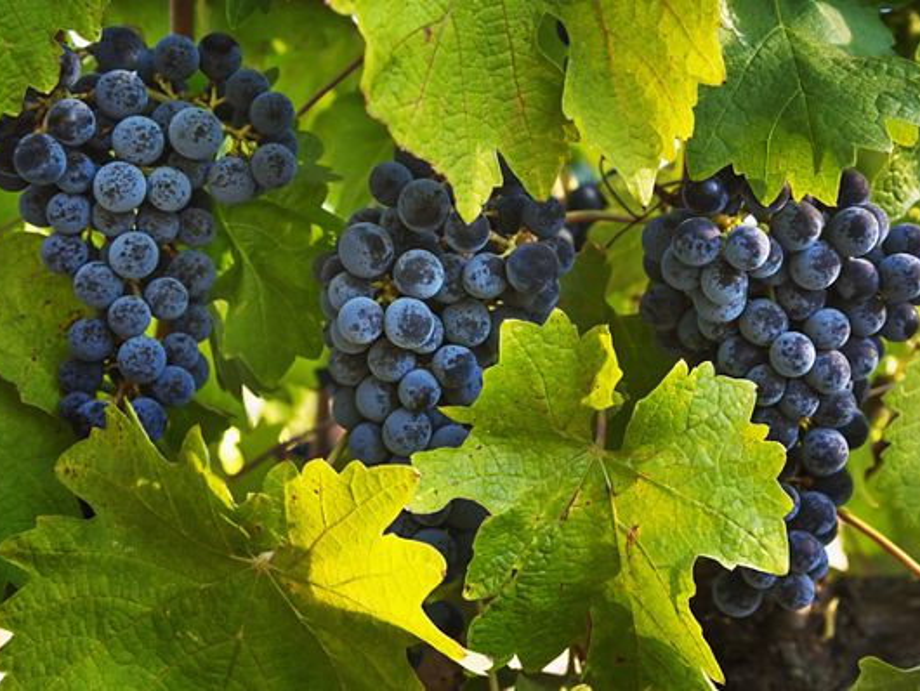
Okay, and how long is the grape bunch at [787, 337]?

13.6 centimeters

How wide should I open the fingers to get around the grape leaf at [606, 502]?

11.8 centimeters

Give me the range from the camera to the grape bunch at [787, 337].

68.4 centimeters

How far should the jaws open to grab the grape bunch at [787, 337]?

8.5 centimeters

Taking depth into account, what's the distance between the vine stem at [910, 563] and the grape leaf at [606, 502]?

14.8 centimeters

